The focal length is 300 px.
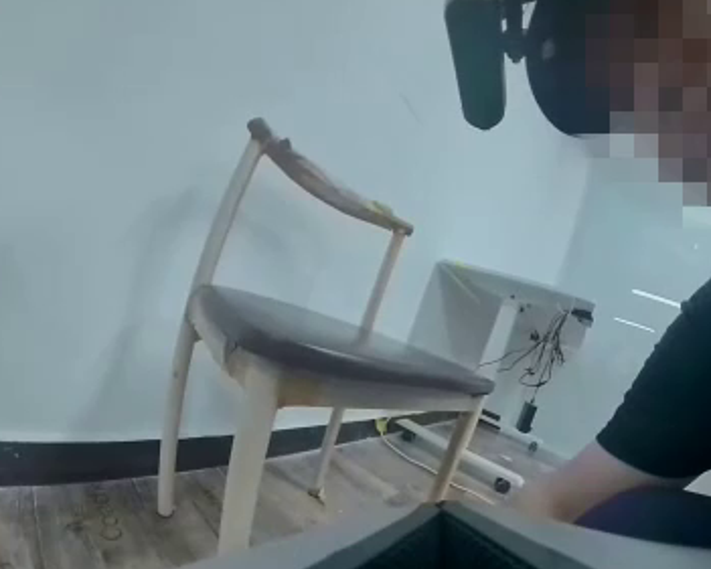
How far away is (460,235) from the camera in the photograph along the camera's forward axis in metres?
1.268

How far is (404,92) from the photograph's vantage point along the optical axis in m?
0.870

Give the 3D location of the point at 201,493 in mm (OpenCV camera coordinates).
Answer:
(-346, 408, 534)

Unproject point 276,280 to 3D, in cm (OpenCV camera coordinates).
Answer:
(-18.0, -1.2, 72.2)

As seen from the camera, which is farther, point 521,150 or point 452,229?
point 521,150

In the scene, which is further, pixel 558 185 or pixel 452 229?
pixel 558 185

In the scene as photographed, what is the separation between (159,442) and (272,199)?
0.552m

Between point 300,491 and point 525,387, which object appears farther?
point 525,387

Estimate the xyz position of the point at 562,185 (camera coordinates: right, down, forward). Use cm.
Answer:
(154.5, -86.1, 207.0)

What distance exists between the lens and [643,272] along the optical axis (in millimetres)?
1516

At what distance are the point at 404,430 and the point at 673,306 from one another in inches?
75.27

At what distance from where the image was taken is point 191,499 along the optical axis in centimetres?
50.3

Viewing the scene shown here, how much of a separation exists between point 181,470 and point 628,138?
127.23 inches

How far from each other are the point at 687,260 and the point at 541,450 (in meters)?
1.680

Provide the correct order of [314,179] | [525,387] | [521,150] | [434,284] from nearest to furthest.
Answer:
[314,179] < [434,284] < [521,150] < [525,387]

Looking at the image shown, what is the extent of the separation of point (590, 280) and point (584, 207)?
1.933ft

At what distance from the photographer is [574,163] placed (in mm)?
2055

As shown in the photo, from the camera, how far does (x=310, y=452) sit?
86.0 centimetres

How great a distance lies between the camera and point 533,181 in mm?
1743

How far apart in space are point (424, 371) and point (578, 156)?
2.652 m

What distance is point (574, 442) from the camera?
4.818 ft

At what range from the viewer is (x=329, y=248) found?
2.665 feet

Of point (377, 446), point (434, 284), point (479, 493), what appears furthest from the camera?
point (434, 284)
